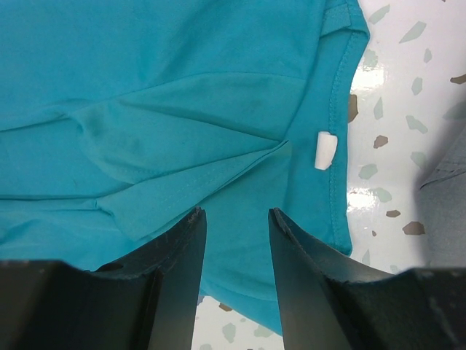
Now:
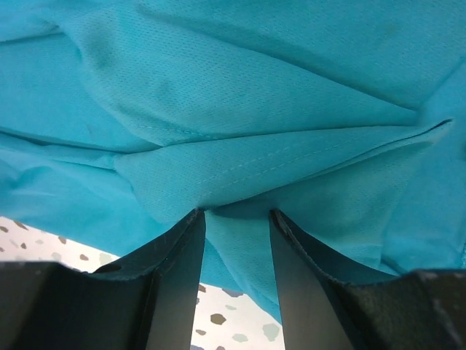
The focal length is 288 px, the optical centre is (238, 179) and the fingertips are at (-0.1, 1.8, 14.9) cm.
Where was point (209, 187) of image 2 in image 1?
[169, 203]
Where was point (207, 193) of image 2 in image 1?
[168, 208]
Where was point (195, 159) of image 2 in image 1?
[158, 187]
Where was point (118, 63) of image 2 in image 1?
[106, 131]
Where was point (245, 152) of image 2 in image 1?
[190, 176]
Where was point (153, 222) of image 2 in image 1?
[129, 242]
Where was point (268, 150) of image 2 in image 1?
[203, 173]
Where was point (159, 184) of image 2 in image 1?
[134, 210]
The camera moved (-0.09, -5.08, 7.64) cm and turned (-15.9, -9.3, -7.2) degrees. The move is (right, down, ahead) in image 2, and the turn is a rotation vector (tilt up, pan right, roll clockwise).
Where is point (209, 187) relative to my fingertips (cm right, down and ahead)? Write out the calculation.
Match in image 1: (169, 203)
Lens distortion: small
Without the rotation = (169, 203) rotated by (15.9, 9.3, 7.2) degrees = (219, 117)
Parallax in y = 117 − 187 = -70 px
Pixels from centre = 117 − 179 = -62 px
Depth = (focal length × move down − pixels from centre × move ahead) / parallax = (288 × (-5.08) − (-62) × 7.64) / (-70) = (-1463.04 − (-473.68)) / (-70) = -989.36 / (-70) = 14.1 cm
Right of the camera = (x − centre x) × depth / focal length = (209 − 238) × 14.1 / 288 = -1.4 cm
Down from the camera = (y − centre y) × depth / focal length = (187 − 179) × 14.1 / 288 = 0.4 cm
From the fingertips = (right, down, depth) − fingertips = (-1.4, 0.4, 14.1) − (-0.1, 1.8, 14.9) = (-1.3, -1.4, -0.8) cm
Between the fingers? maybe
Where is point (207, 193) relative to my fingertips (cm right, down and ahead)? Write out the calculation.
Match in image 1: (168, 208)
Lens distortion: small
Without the rotation = (168, 208) rotated by (15.9, 9.3, 7.2) degrees = (218, 122)
Parallax in y = 122 − 193 = -71 px
Pixels from centre = 122 − 179 = -57 px
Depth = (focal length × move down − pixels from centre × move ahead) / parallax = (288 × (-5.08) − (-57) × 7.64) / (-71) = (-1463.04 − (-435.48)) / (-71) = -1027.56 / (-71) = 14.5 cm
Right of the camera = (x − centre x) × depth / focal length = (207 − 238) × 14.5 / 288 = -1.6 cm
Down from the camera = (y − centre y) × depth / focal length = (193 − 179) × 14.5 / 288 = 0.7 cm
From the fingertips = (right, down, depth) − fingertips = (-1.6, 0.7, 14.5) − (-0.1, 1.8, 14.9) = (-1.5, -1.1, -0.4) cm
Between the fingers? maybe
